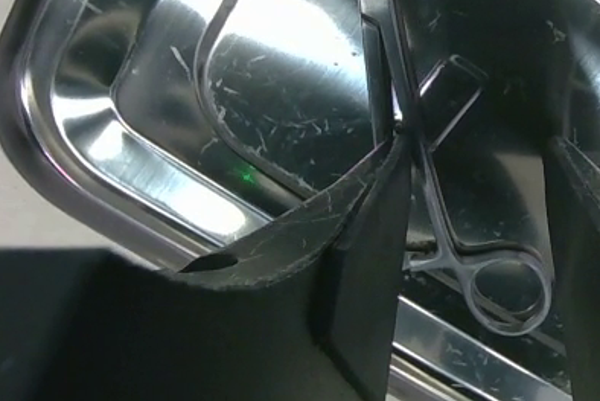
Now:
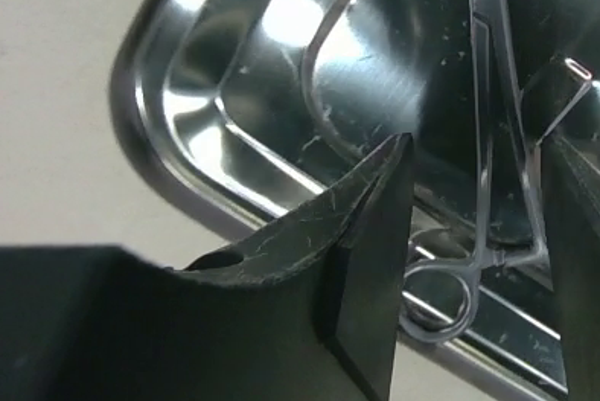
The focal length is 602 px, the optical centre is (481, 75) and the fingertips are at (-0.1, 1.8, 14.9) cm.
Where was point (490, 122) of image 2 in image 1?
[385, 125]
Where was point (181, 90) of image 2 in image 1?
[70, 94]
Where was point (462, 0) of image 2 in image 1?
[350, 1]
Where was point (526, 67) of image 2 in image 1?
[418, 69]
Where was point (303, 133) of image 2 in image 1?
[201, 135]
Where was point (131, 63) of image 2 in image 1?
[11, 67]
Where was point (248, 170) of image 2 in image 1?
[148, 173]
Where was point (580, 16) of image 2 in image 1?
[471, 16]
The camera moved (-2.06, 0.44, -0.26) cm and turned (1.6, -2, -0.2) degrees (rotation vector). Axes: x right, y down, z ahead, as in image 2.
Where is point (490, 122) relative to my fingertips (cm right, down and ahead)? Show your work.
In image 1: (385, 125)
Lens distortion: small
Without the rotation = (385, 125) rotated by (-1.6, 2, 0.2) degrees = (406, 141)
Parallax in x = 406 − 490 = -84 px
Pixels from centre = 406 − 481 = -75 px
Depth = (focal length × move right − pixels from centre × move ahead) / parallax = (602 × (-2.06) − (-75) × (-0.26)) / (-84) = (-1240.12 − 19.5) / (-84) = -1259.62 / (-84) = 15.0 cm
Right of the camera = (x − centre x) × depth / focal length = (490 − 481) × 15.0 / 602 = 0.2 cm
Down from the camera = (y − centre y) × depth / focal length = (122 − 75) × 15.0 / 602 = 1.2 cm
From the fingertips = (right, down, depth) − fingertips = (0.2, 1.2, 15.0) − (-0.1, 1.8, 14.9) = (0.3, -0.6, 0.1) cm
Is that point where the fingertips would close? maybe
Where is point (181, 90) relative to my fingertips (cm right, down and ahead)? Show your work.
In image 1: (70, 94)
Lens distortion: small
Without the rotation = (70, 94) rotated by (-1.6, 2, 0.2) degrees = (100, 109)
Parallax in x = 100 − 181 = -81 px
Pixels from centre = 100 − 481 = -381 px
Depth = (focal length × move right − pixels from centre × move ahead) / parallax = (602 × (-2.06) − (-381) × (-0.26)) / (-81) = (-1240.12 − 99.06) / (-81) = -1339.18 / (-81) = 16.5 cm
Right of the camera = (x − centre x) × depth / focal length = (181 − 481) × 16.5 / 602 = -8.2 cm
Down from the camera = (y − centre y) × depth / focal length = (90 − 75) × 16.5 / 602 = 0.4 cm
From the fingertips = (right, down, depth) − fingertips = (-8.2, 0.4, 16.5) − (-0.1, 1.8, 14.9) = (-8.1, -1.4, 1.6) cm
Is that point where the fingertips would close? no
